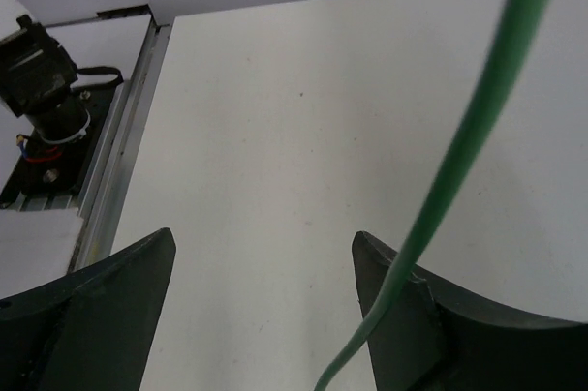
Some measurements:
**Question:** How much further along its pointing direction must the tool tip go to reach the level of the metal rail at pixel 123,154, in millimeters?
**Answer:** 269 mm

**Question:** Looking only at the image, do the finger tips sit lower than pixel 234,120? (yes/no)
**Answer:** Yes

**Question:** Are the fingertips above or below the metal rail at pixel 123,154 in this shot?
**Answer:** Below

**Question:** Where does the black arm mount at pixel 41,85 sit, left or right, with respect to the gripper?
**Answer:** Left

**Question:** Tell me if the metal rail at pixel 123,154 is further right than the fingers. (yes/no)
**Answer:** No

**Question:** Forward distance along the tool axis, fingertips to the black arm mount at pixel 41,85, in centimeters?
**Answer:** 26.3 cm

